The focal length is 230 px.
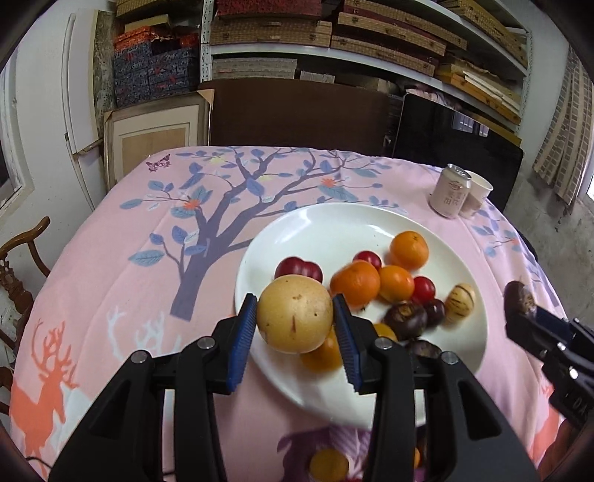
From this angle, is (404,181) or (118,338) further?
(404,181)

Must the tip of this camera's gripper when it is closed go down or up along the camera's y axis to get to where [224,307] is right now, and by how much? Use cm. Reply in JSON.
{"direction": "down", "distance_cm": 2.4}

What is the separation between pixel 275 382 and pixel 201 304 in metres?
0.110

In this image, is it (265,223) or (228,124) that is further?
(228,124)

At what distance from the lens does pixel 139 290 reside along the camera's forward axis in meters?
0.195

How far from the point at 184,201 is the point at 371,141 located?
0.959 m

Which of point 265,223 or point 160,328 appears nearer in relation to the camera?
point 160,328

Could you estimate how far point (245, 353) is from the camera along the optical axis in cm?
8.7

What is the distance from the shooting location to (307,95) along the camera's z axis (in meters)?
0.857

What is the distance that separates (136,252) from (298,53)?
3.391ft

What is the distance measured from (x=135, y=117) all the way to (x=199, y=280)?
112.4 cm

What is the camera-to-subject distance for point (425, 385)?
2.41 inches

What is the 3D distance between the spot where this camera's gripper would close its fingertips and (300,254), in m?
0.118

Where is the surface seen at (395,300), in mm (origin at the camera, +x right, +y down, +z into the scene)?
(96, 52, 194)

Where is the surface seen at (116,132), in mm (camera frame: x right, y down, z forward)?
(-922, -583, 817)

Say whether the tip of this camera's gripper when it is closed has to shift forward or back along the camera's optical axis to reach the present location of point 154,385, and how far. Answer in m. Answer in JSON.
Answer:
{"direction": "back", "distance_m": 0.072}

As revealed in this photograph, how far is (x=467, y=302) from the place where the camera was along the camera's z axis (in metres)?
0.168

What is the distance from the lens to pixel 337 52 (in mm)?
731

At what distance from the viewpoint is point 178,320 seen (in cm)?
18.3

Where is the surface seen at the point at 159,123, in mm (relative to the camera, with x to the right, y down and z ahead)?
(-635, -575, 839)

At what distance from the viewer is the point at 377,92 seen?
32.86 inches

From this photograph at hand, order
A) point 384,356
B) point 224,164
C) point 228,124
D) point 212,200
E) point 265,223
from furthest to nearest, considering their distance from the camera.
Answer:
1. point 228,124
2. point 224,164
3. point 212,200
4. point 265,223
5. point 384,356

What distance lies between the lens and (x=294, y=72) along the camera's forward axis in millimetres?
836

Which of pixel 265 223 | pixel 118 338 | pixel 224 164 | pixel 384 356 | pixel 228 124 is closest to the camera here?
pixel 384 356

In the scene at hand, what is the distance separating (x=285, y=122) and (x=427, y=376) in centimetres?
105.4

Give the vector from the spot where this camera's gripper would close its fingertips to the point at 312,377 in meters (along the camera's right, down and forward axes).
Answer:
(0.014, 0.064, 0.018)

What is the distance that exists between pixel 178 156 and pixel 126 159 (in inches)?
32.22
